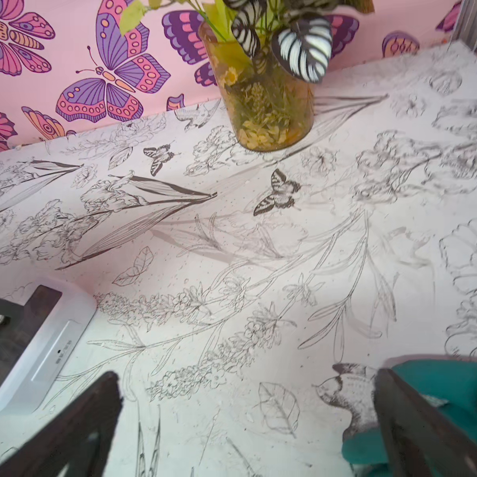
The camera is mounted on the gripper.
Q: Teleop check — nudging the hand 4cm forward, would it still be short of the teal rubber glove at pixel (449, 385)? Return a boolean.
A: true
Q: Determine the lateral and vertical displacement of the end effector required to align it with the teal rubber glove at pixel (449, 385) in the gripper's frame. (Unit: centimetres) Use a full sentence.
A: The sideways and vertical offset from the gripper's axis to the teal rubber glove at pixel (449, 385) is 16.3cm to the right and 11.0cm down.
